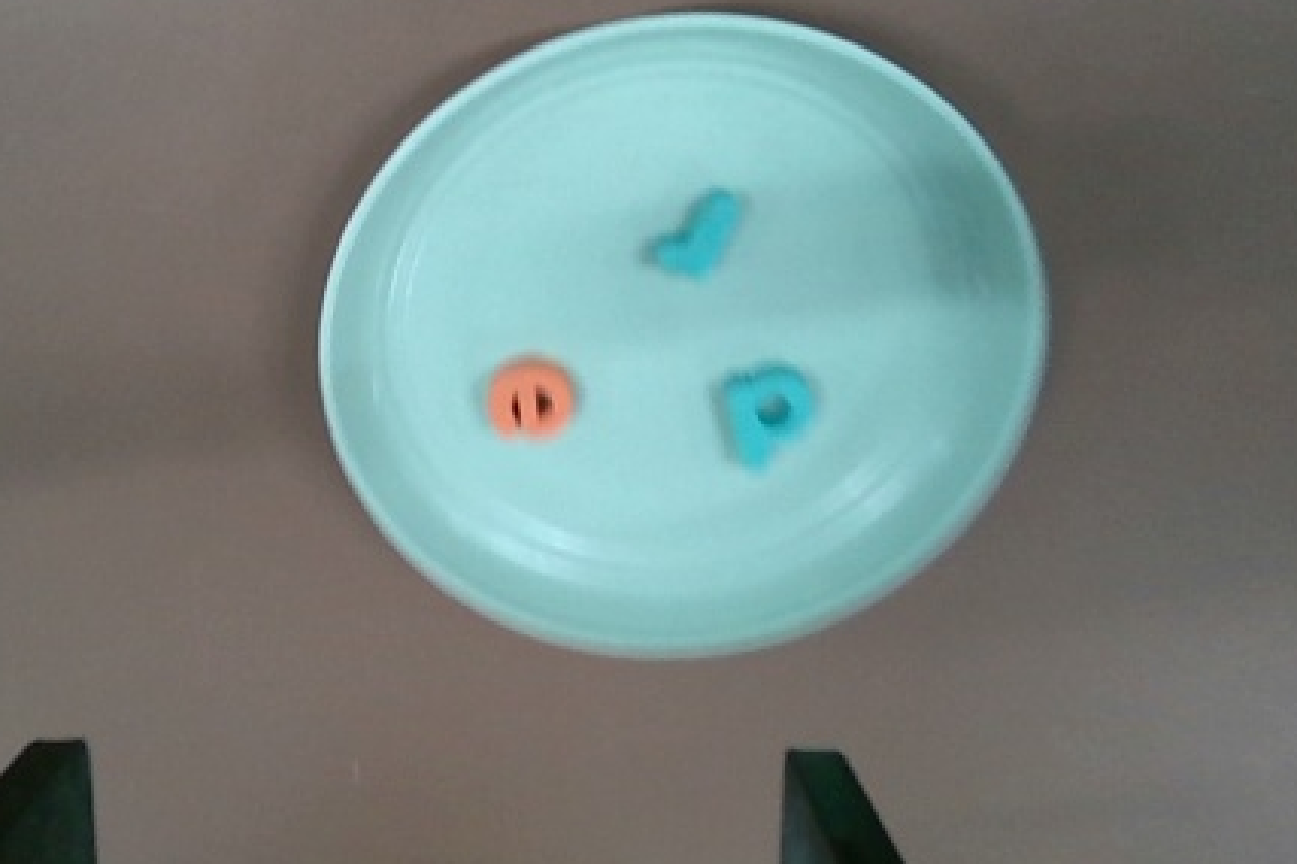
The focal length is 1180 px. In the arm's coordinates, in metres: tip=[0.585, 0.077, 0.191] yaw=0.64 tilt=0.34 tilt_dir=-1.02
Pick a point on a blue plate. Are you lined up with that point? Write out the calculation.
Blue plate: at (765, 253)
Spot straight below the gripper: (499, 267)
Gap right in the picture ≈ 0.074 m
Gap up in the picture ≈ 0.004 m
Picture right, in the arm's axes = (cos(yaw), sin(yaw)) = (cos(0.64), sin(0.64)) = (0.802, 0.597)
Picture up, in the arm's axes = (-sin(yaw), cos(yaw)) = (-0.597, 0.802)
Move = gap right × picture right + gap up × picture up = 0.074 × (0.802, 0.597) + 0.004 × (-0.597, 0.802) = (0.057, 0.047) m
Target = tip + move = (0.585, 0.077) + (0.057, 0.047) = (0.642, 0.124) m
Length of the move = √(0.057² + 0.047²) = 0.074 m
Lined up (within 0.02 m)? 0.074 ≥ 0.02, so no
